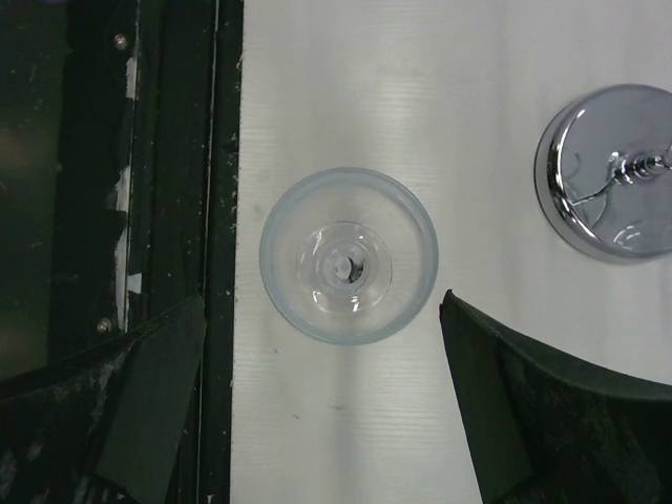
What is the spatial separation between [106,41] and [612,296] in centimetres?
47.5

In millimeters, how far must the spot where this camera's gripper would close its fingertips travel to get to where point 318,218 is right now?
197

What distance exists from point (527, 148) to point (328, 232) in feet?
0.595

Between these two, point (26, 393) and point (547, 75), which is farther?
point (547, 75)

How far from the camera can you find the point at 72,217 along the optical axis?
337 millimetres

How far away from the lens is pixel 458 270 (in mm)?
337

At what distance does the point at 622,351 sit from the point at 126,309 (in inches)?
15.98

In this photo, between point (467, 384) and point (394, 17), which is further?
point (394, 17)

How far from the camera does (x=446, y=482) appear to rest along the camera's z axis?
326 millimetres

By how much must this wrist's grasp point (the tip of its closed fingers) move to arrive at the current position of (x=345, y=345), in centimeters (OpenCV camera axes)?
(1.2, 5.4, 18.2)

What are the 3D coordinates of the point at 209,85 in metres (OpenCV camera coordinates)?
(-0.110, -0.143, 0.349)

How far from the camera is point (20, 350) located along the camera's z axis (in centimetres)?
33.0

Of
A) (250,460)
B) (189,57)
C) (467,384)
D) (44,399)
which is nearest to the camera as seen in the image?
(44,399)

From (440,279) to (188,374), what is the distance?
0.798 feet

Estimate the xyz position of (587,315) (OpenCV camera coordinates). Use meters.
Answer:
(0.203, 0.050, 0.334)

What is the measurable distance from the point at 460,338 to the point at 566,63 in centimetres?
33.1

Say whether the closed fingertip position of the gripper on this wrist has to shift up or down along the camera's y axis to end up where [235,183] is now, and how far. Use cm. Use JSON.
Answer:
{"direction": "up", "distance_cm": 7.9}

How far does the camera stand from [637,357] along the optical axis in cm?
33.2

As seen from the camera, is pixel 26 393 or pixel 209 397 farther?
pixel 209 397

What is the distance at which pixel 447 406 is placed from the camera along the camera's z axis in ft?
1.081

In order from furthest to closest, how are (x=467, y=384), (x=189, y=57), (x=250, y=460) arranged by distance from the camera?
(x=189, y=57) → (x=250, y=460) → (x=467, y=384)

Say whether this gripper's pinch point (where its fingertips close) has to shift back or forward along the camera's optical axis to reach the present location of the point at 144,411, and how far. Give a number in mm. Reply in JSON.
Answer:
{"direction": "back", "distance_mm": 46}

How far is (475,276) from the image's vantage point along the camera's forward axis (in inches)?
13.25

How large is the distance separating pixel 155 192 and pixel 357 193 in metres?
0.168

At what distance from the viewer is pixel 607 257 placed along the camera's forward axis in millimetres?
325

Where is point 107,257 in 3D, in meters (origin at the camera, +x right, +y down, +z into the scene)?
(-0.190, 0.003, 0.335)

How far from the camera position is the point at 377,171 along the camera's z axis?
34.2 cm
